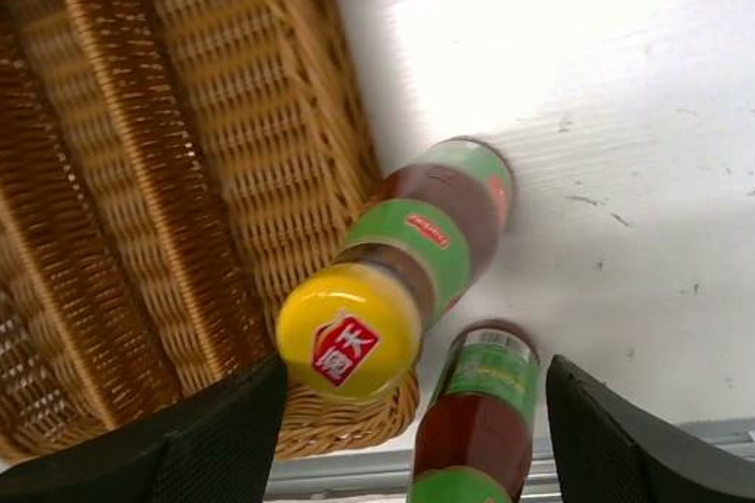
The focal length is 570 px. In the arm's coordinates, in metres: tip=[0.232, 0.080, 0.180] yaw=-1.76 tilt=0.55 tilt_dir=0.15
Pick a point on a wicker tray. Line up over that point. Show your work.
Wicker tray: pixel (174, 165)
Spot straight below the gripper: (415, 368)
Gap right in the image: about -0.159 m
Gap up in the image: about 0.030 m
Image right, in the arm's axes = (cos(yaw), sin(yaw)) = (cos(-1.76), sin(-1.76)) = (-0.188, -0.982)
Image up, in the arm's axes = (-sin(yaw), cos(yaw)) = (0.982, -0.188)
Move = gap right * image right + gap up * image up = -0.159 * (-0.188, -0.982) + 0.030 * (0.982, -0.188) = (0.059, 0.150) m
New position = tip + move = (0.232, 0.080) + (0.059, 0.150) = (0.291, 0.230) m
Length of the move = sqrt(0.059^2 + 0.150^2) = 0.161 m
Lined up before moving (within 0.02 m)? 0.161 >= 0.02, so no
